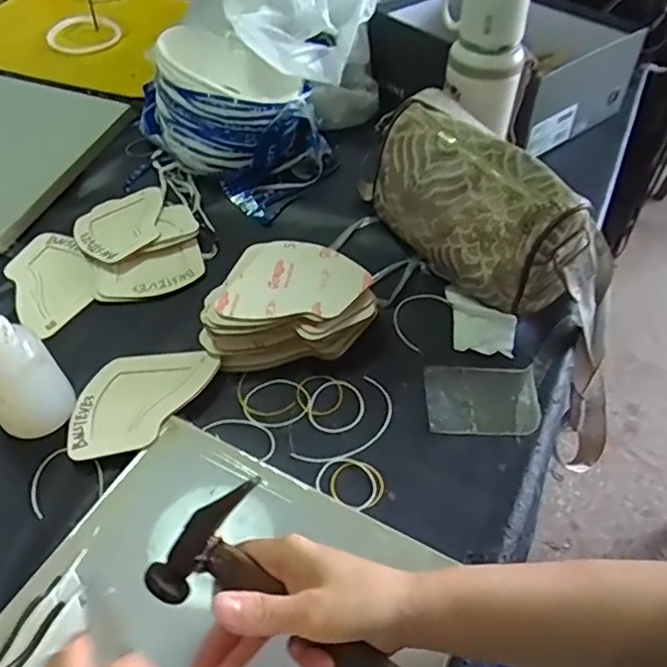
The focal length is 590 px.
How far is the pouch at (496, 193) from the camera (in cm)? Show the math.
Edges: (380, 128), (585, 246)
Actual span ~ 24.7 cm
Span in pixels = sqrt((585 - 380)**2 + (246 - 128)**2) = 237 px
Depth = focal length * actual span / span in pixels = 590 * 24.7 / 237 = 61.5 cm
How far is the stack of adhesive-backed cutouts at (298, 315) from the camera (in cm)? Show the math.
Edges: (199, 314), (377, 313)
Actual span ~ 17.8 cm
Span in pixels = sqrt((377 - 199)**2 + (314 - 313)**2) = 178 px
Depth = focal length * actual span / span in pixels = 590 * 17.8 / 178 = 59.0 cm
